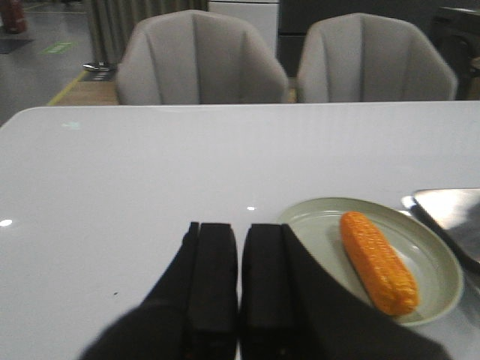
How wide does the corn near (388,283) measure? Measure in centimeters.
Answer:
4.3 centimeters.
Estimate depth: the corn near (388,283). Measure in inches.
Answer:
13.5 inches.
